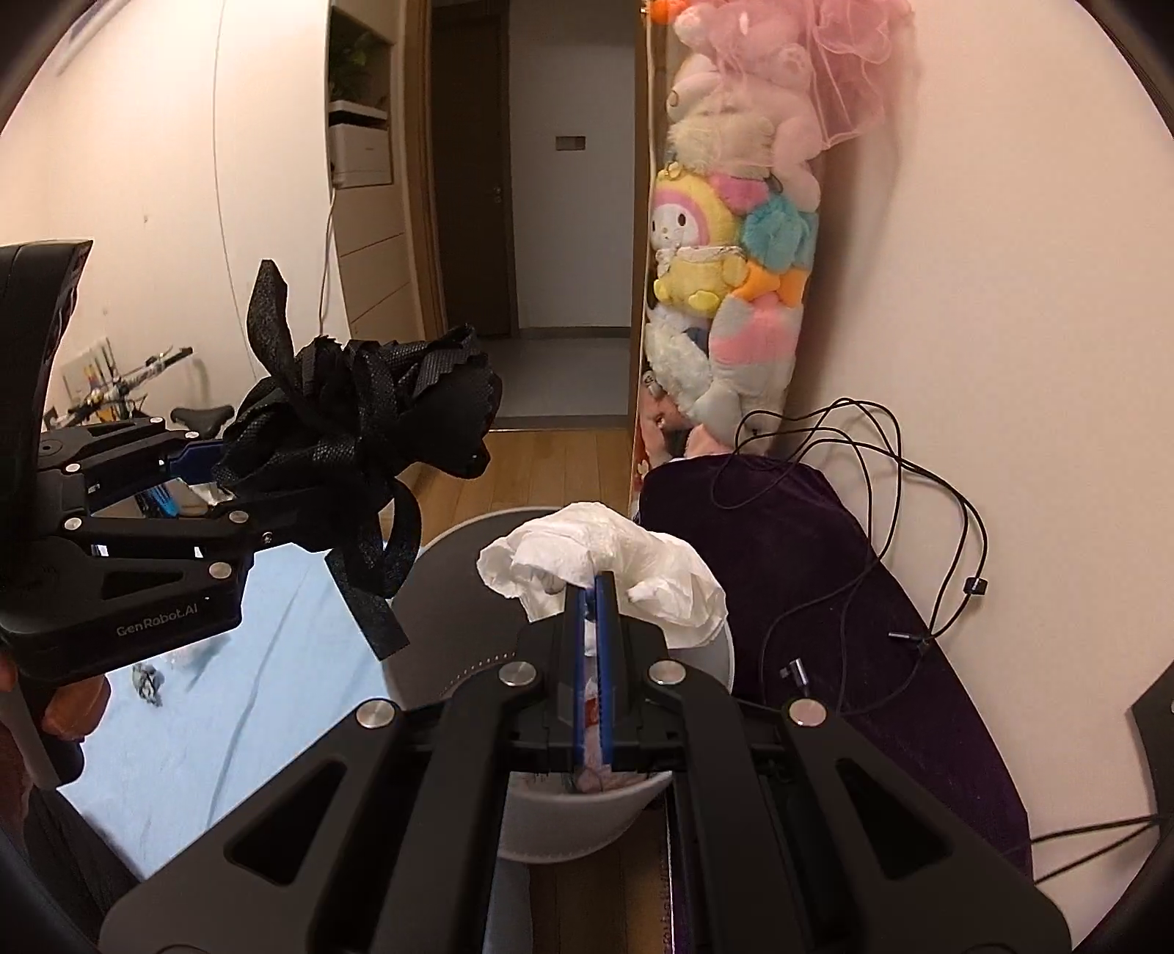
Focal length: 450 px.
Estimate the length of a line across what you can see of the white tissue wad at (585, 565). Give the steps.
Physical span: about 7.8 cm
Opposite edges: (488, 546), (724, 594)
Apparent span = sqrt((724 - 488)^2 + (594 - 546)^2) = 241 px
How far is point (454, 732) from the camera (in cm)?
6.3
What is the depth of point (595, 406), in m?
2.108
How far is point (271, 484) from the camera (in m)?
0.134
